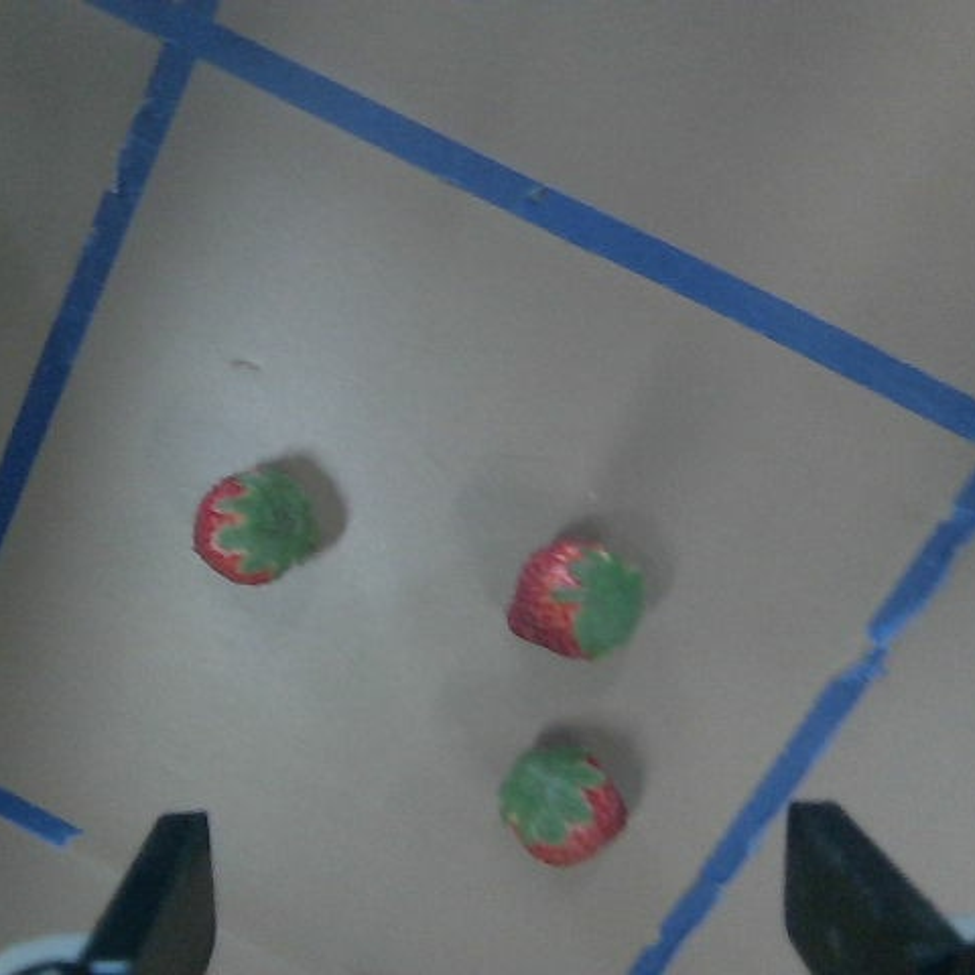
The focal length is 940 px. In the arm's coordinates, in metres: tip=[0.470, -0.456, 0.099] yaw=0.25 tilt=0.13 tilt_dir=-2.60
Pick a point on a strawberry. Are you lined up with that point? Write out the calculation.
Strawberry: pixel (577, 600)
Going straight down, the gripper lands at: (514, 640)
Gap right in the picture ≈ 0.017 m
Gap up in the picture ≈ 0.019 m
Picture right, in the arm's axes = (cos(yaw), sin(yaw)) = (cos(0.25), sin(0.25)) = (0.969, 0.247)
Picture up, in the arm's axes = (-sin(yaw), cos(yaw)) = (-0.247, 0.969)
Move = gap right * picture right + gap up * picture up = 0.017 * (0.969, 0.247) + 0.019 * (-0.247, 0.969) = (0.012, 0.023) m
Target = tip + move = (0.470, -0.456) + (0.012, 0.023) = (0.482, -0.433) m
Distance to move = sqrt(0.012^2 + 0.023^2) = 0.026 m
Lined up (within 0.02 m)? 0.026 >= 0.02, so no
